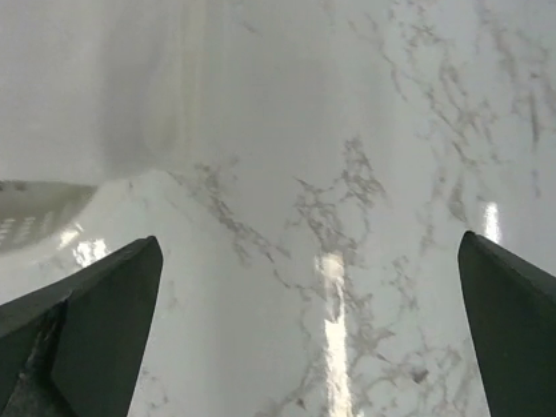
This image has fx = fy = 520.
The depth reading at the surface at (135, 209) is 345 mm.
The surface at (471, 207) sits 392 mm from the camera.
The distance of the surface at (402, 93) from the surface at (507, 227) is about 135 mm.
